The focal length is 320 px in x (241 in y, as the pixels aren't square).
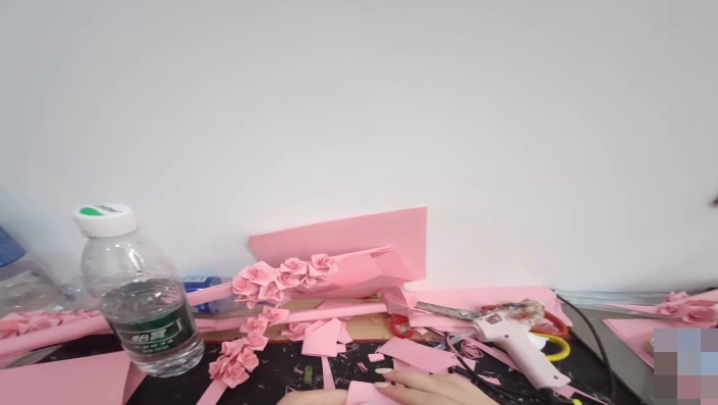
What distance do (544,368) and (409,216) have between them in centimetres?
25.2

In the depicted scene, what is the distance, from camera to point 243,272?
12.73 inches

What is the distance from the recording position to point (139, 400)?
0.782 feet

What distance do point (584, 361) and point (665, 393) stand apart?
7.7cm

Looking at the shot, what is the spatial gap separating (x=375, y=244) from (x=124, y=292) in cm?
26.1

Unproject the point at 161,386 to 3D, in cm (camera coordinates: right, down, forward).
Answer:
(-19.3, 23.3, 25.5)

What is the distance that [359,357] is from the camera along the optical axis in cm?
31.3

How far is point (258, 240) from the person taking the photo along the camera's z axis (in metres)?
0.356

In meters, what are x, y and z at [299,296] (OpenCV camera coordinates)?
(-0.083, 0.169, 0.413)

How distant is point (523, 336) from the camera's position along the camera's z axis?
1.068ft

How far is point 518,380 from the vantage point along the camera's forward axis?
0.302m

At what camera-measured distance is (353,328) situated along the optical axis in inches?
14.24

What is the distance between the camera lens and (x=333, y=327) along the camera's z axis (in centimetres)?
34.3

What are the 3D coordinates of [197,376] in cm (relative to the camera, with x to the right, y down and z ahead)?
(-16.5, 23.0, 27.2)

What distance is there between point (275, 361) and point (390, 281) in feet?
0.579

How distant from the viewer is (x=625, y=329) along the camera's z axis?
38.1cm

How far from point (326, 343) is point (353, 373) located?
52mm
